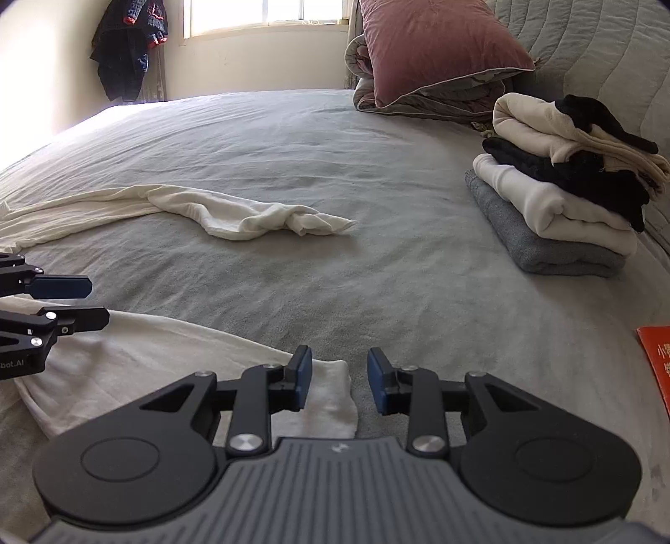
From the lens, point 442,353 is about 18.3 centimeters away.
The estimated depth of the dusty-pink velvet pillow at 435,45 from the camera is 54.4 centimeters.
In the real scene, the dusty-pink velvet pillow at 435,45 and point 485,199 are separated by 49.5 centimeters, point to point.
Of point 127,232 and point 350,83, the more distant from the viewpoint is point 350,83.
The 3D distance between point 350,83 and point 364,270 comes to 224.9 centimeters.
The direct distance between point 127,232 and point 442,353 works out to 32.5 centimeters.
